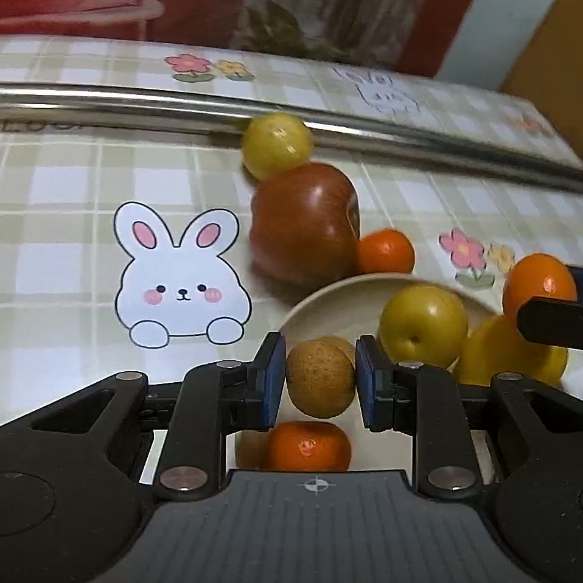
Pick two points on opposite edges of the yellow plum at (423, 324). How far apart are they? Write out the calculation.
Real size ≈ 4.7 cm
Edges: (379, 319), (469, 331)
Size in pixels = sqrt((469 - 379)^2 + (331 - 319)^2) = 91 px
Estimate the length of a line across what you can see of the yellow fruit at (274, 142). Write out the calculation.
Real size ≈ 4.7 cm
Edges: (242, 157), (308, 128)
Size in pixels = sqrt((308 - 242)^2 + (157 - 128)^2) = 72 px
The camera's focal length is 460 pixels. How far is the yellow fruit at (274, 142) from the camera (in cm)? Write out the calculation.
Distance from the camera = focal length * real size / size in pixels = 460 * 4.7 / 72 = 30.0 cm
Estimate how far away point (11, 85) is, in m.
0.247
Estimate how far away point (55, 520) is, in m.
0.044
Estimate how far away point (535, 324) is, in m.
0.166
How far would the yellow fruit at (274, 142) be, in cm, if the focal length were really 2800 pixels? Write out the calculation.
Distance from the camera = focal length * real size / size in pixels = 2800 * 4.7 / 72 = 182.8 cm
